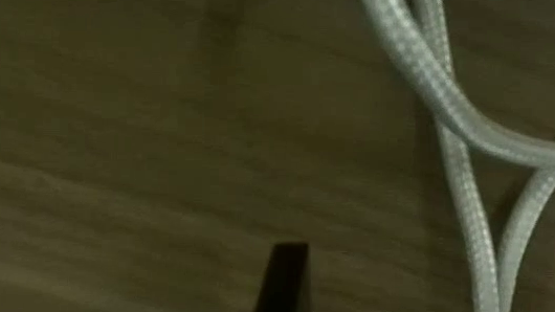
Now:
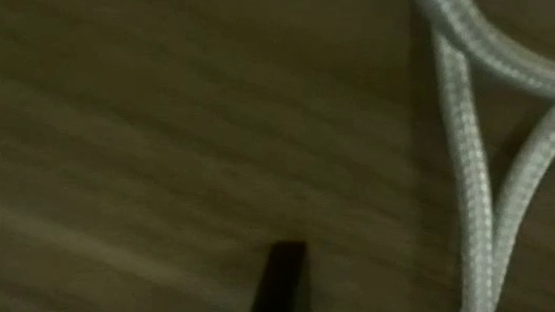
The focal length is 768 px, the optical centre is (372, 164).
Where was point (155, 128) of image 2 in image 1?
[213, 214]
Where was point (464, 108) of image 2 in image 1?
[465, 178]
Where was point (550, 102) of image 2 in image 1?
[534, 168]
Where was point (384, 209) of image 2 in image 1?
[405, 266]
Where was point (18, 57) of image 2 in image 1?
[99, 166]
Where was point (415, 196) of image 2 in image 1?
[429, 252]
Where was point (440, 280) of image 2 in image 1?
out of view
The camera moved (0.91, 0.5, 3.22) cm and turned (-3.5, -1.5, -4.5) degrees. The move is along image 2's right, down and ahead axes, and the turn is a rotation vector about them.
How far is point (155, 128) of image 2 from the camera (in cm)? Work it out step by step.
In image 1: (213, 214)
Lens distortion: small
With the camera's turn undone = (213, 214) rotated by (3.5, 1.5, 4.5) degrees = (233, 155)
Shift in x = 233 - 155 = 78 px
Pixels from centre = 233 - 372 = -139 px
Depth = (focal length * move right - pixels from centre * move ahead) / shift = (768 * 0.91 - (-139) * 3.22) / 78 = (698.88 - (-447.58)) / 78 = 1146.46 / 78 = 14.7 cm
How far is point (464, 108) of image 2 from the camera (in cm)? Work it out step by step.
In image 1: (465, 178)
Lens distortion: small
With the camera's turn undone = (465, 178) rotated by (3.5, 1.5, 4.5) degrees = (486, 139)
Shift in y = 139 - 108 = 31 px
Pixels from centre = 139 - 164 = -25 px
Depth = (focal length * move down - pixels from centre * move ahead) / shift = (768 * 0.5 - (-25) * 3.22) / 31 = (384 - (-80.5)) / 31 = 464.5 / 31 = 15.0 cm
